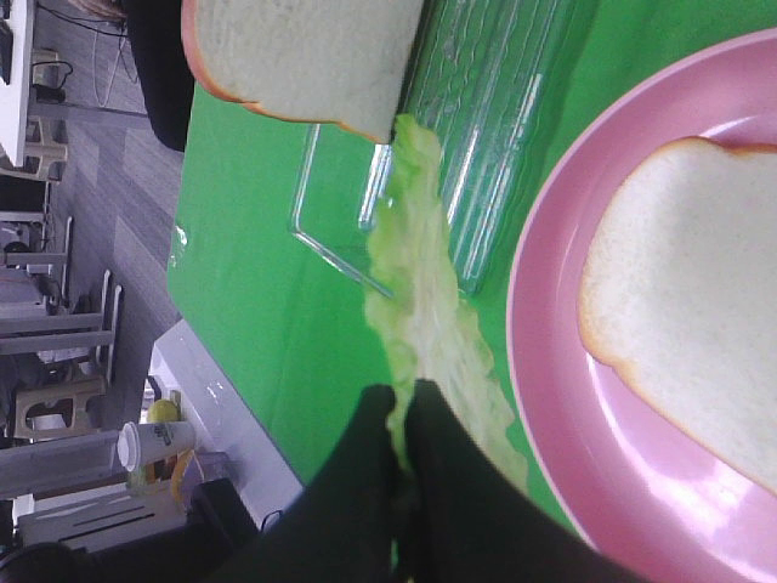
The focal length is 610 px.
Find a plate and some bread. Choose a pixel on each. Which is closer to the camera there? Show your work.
Plate: pixel (648, 497), depth ≈ 24.6 cm
Bread: pixel (295, 60), depth ≈ 32.5 cm
Compare the depths: 24.6 < 32.5
Closer to the camera: plate
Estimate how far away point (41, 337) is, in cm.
304.7
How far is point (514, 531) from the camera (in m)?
0.07
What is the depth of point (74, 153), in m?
3.52
